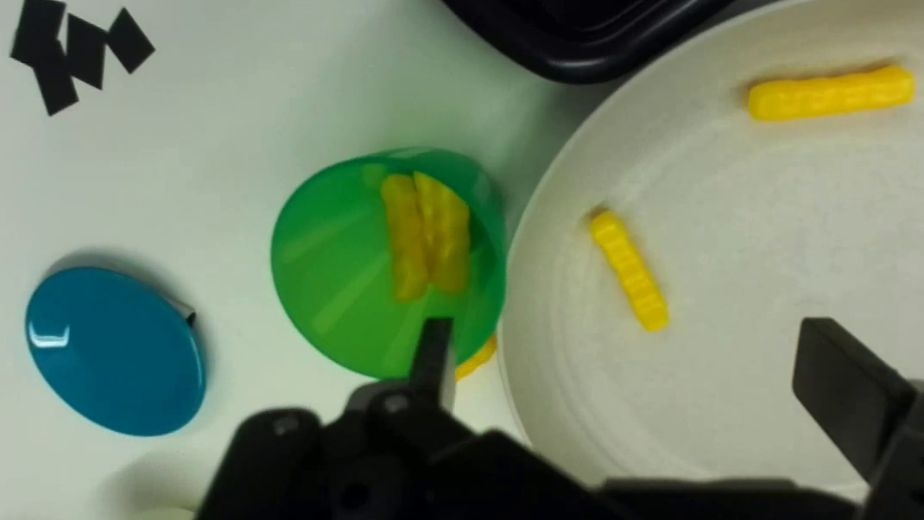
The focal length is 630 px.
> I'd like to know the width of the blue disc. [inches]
4.0 inches
